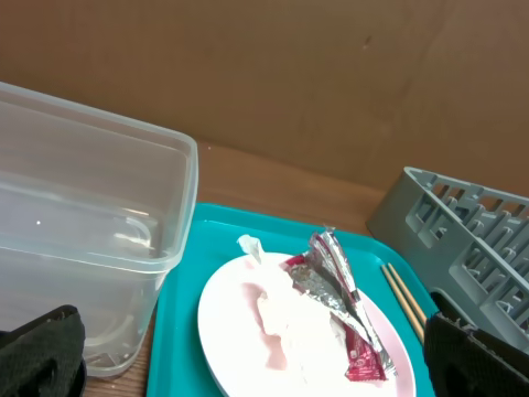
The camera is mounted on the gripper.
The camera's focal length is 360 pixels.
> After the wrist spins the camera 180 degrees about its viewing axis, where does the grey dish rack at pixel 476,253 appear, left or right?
left
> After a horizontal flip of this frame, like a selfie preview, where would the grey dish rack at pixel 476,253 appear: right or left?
left
